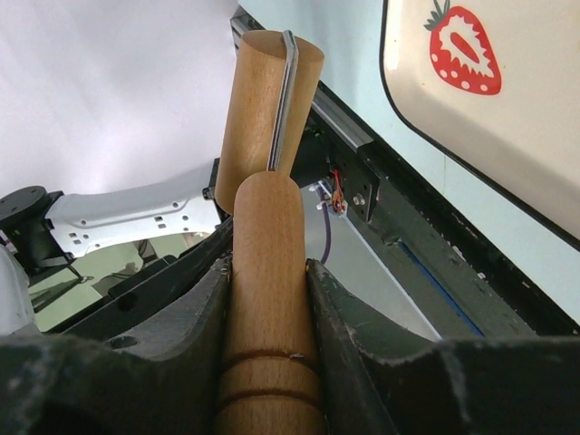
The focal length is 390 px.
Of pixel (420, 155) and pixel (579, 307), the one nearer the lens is pixel (579, 307).
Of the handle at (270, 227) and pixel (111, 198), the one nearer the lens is the handle at (270, 227).
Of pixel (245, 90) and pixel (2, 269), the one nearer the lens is pixel (245, 90).
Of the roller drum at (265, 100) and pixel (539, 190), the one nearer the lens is the roller drum at (265, 100).
